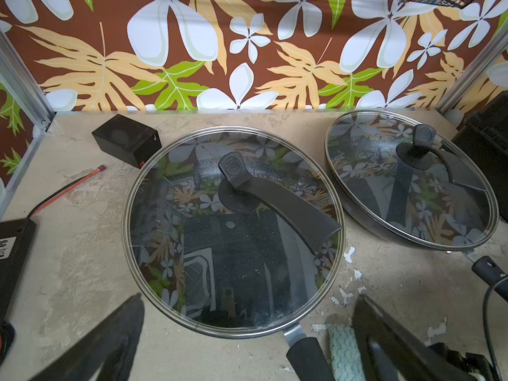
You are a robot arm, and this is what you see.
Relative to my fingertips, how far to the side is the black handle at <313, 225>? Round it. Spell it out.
Right: six centimetres.

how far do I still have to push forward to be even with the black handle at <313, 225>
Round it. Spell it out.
Ten centimetres.

